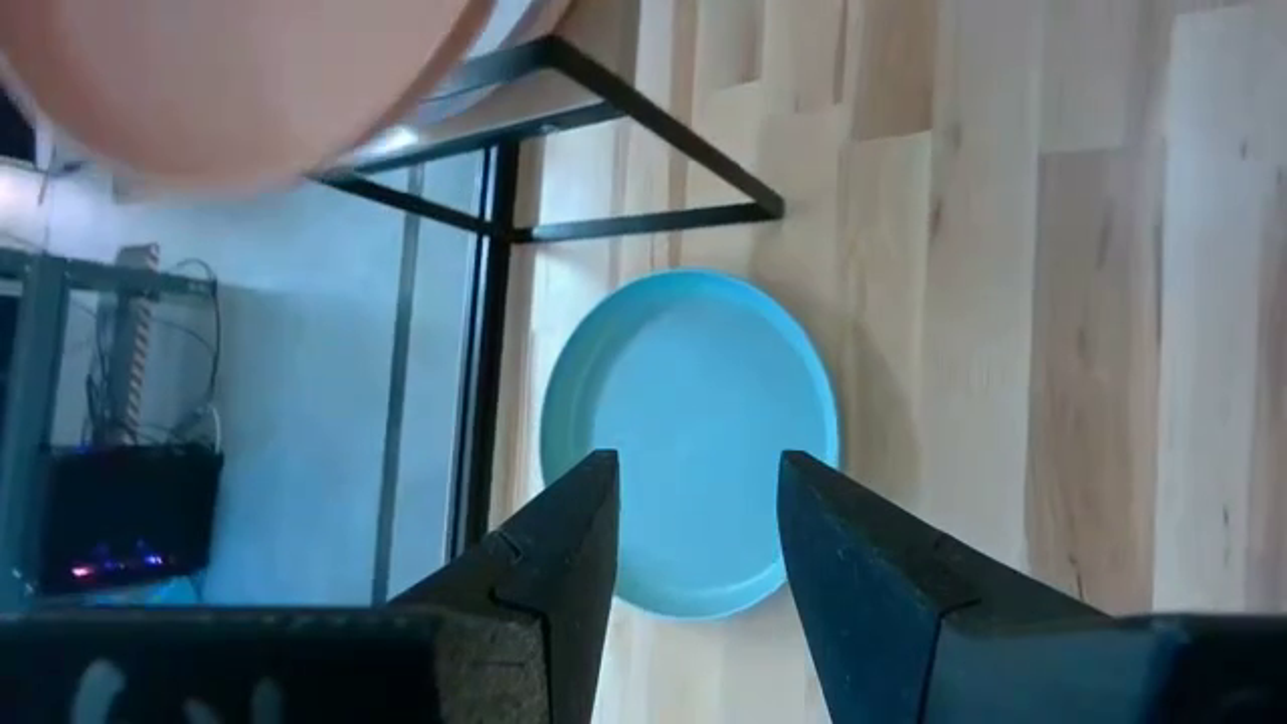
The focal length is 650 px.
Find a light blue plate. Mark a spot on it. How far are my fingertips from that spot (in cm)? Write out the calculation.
Where the fingertips would meet: pixel (708, 481), depth ≈ 11.0 cm
Light blue plate: pixel (690, 443), depth ≈ 36.3 cm
Ahead = object depth − fingertip depth = 36.3 − 11.0 = 25.3 cm
Right of the fingertips ≈ 1.4 cm
Down from the fingertips ≈ 2.3 cm
Distance = √(ahead² + right² + down²) = √(25.3² + 1.4² + 2.3²) = 25.4 cm
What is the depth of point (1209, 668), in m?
0.036
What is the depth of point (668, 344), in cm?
37.7
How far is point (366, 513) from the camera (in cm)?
194.4
